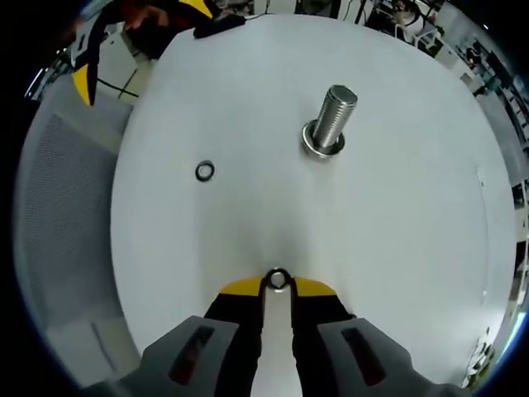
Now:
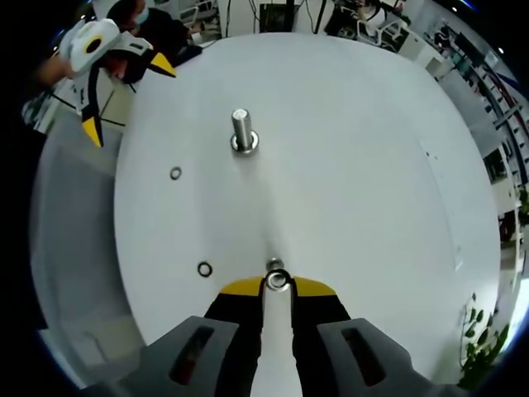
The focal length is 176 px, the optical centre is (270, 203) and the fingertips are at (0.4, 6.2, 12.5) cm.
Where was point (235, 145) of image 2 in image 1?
[308, 142]
